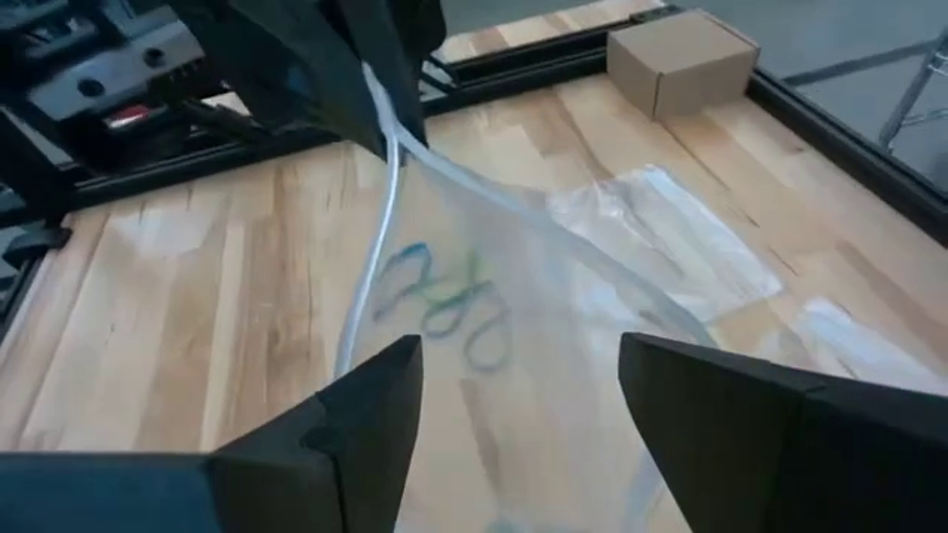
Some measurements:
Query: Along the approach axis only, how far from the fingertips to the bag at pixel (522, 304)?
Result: 230 millimetres
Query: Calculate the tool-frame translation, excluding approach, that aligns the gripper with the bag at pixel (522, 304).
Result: right: 23 millimetres; down: 94 millimetres
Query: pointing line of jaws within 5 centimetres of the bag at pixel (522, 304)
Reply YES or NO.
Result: NO
